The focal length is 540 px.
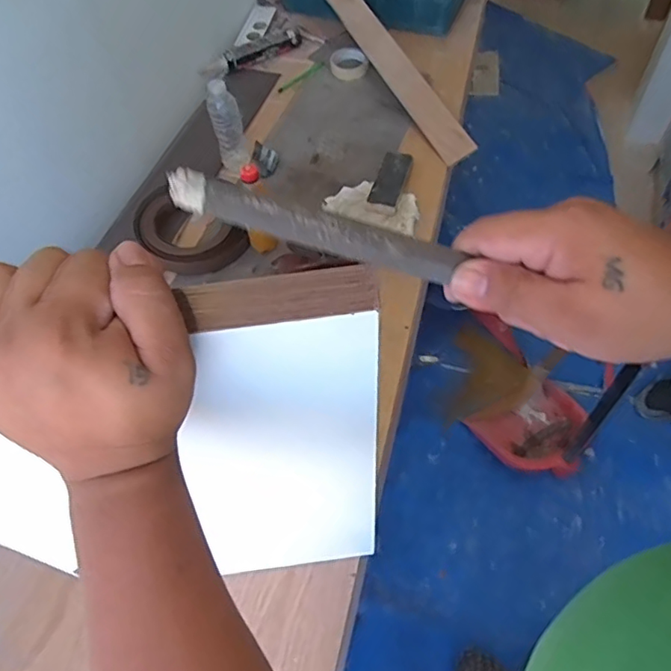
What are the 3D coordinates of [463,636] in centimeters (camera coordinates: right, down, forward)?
(27.8, 65.2, 117.5)

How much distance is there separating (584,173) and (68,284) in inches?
80.77

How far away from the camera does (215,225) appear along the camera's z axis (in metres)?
1.000

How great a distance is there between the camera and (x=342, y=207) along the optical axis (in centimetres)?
104.3

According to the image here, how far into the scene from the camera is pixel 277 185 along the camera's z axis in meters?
1.143

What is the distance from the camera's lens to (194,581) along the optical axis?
242 millimetres

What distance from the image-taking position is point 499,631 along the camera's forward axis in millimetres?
1168

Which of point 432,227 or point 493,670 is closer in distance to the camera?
point 432,227

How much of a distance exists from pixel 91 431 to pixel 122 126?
1.253 metres

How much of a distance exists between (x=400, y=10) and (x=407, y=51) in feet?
0.320

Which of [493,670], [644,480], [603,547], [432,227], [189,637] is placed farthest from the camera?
[644,480]

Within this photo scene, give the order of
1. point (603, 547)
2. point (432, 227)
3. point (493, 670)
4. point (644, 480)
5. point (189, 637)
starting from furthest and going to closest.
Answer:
1. point (644, 480)
2. point (603, 547)
3. point (493, 670)
4. point (432, 227)
5. point (189, 637)

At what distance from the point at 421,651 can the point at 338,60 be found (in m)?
1.374

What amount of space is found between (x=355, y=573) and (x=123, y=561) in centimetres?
51.0

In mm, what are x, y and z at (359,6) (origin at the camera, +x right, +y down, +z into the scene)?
(57, -791, 1302)

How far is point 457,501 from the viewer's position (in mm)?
1294

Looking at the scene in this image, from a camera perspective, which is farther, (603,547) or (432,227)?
(603,547)

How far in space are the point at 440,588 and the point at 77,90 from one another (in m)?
1.383

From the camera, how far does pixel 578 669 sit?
0.293 m

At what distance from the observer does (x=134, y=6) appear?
1.235 m

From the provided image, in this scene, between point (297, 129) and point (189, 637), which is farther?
point (297, 129)

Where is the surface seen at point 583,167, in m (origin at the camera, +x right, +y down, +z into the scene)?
(0.891, -0.606, 1.949)

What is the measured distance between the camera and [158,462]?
0.833ft
